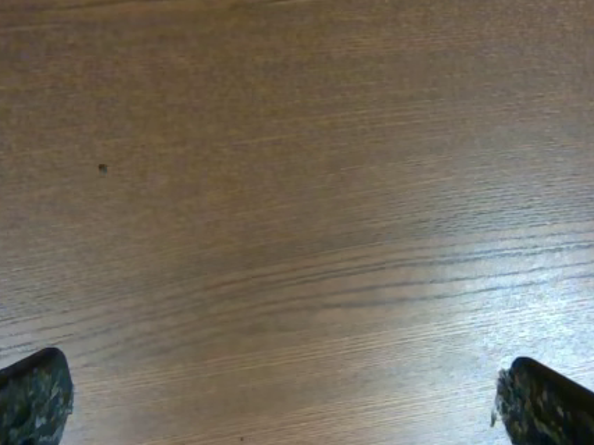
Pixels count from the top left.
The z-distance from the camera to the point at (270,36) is 8.3 inches.
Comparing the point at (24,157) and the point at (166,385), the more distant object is the point at (166,385).
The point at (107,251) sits 9.0 inches from the camera.
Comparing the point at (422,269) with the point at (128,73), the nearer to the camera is the point at (128,73).
